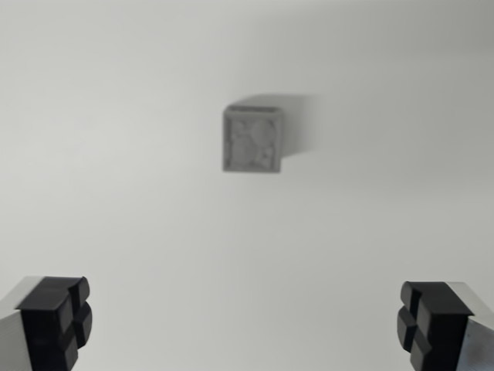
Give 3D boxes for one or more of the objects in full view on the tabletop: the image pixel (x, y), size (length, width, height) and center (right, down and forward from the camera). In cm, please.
- gray cube: [252, 140], [5.6, 5.1, 5.2], [0.5, -4.7, 37.3] cm

